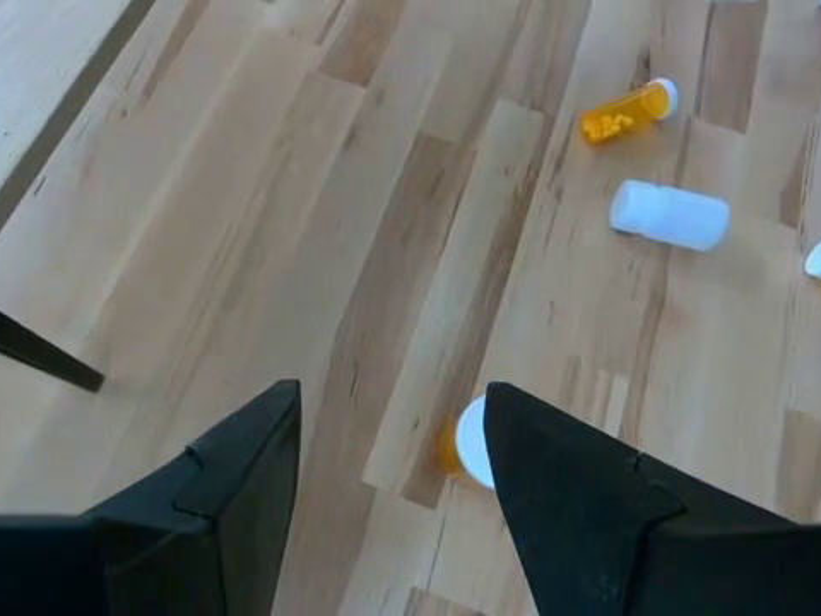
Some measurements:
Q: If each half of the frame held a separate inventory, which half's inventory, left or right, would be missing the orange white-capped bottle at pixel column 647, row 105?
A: left
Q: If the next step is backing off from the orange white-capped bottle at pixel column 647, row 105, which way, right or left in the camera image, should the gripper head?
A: left
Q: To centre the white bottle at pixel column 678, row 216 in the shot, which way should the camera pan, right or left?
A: right
